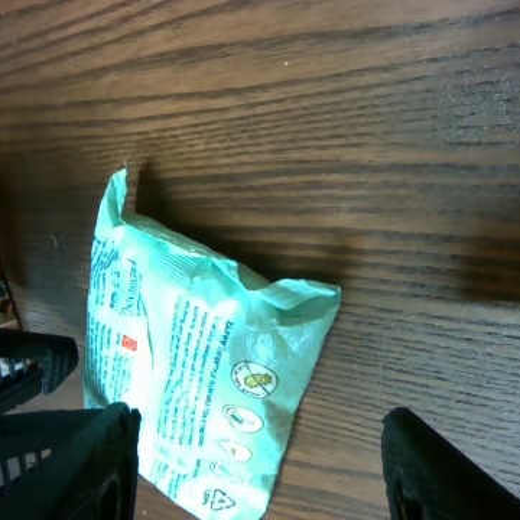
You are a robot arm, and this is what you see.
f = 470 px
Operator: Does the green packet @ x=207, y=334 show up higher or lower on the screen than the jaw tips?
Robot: Higher.
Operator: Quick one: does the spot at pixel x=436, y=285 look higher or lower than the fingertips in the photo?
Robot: Higher.
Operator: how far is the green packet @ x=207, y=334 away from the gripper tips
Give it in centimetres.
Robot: 3.6 centimetres.
